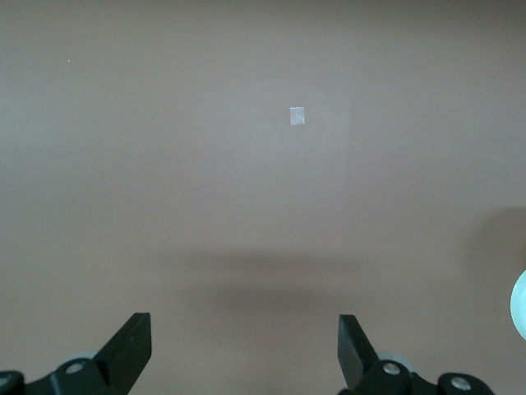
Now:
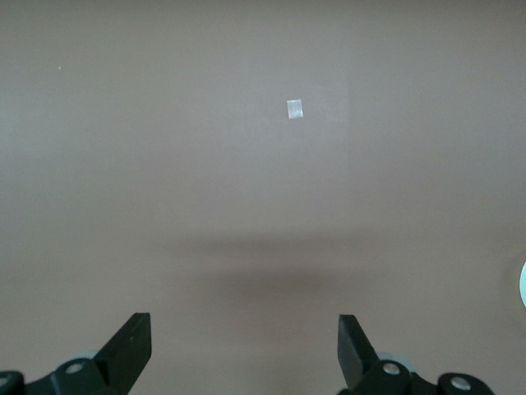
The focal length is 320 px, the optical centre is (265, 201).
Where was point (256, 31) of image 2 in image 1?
[262, 39]
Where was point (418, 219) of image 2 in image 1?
[415, 230]
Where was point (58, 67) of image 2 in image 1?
[67, 63]
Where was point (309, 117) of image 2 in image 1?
[310, 124]
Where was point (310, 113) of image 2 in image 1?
[311, 121]
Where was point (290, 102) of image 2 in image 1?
[293, 109]
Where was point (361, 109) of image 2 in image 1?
[362, 119]
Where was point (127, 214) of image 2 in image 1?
[125, 211]
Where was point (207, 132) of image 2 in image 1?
[209, 134]
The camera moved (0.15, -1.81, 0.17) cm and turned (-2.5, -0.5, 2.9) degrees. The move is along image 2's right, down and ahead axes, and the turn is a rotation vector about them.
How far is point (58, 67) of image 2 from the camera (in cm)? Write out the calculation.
Match in image 1: (67, 63)
Lens distortion: small
Without the rotation = (67, 63) rotated by (2.5, 0.5, -2.9) degrees = (60, 57)
Shift in y = 57 - 67 = -10 px
Pixels from centre = 57 - 201 = -144 px
Depth = (focal length * move down - pixels from centre * move ahead) / shift = (320 * (-1.81) - (-144) * 0.17) / (-10) = (-579.2 - (-24.48)) / (-10) = -554.72 / (-10) = 55.5 cm
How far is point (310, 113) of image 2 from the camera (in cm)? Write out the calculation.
Match in image 1: (311, 121)
Lens distortion: small
Without the rotation = (311, 121) rotated by (2.5, 0.5, -2.9) degrees = (310, 104)
Shift in y = 104 - 113 = -9 px, too small to triangulate
Estimated depth ~ 53.8 cm
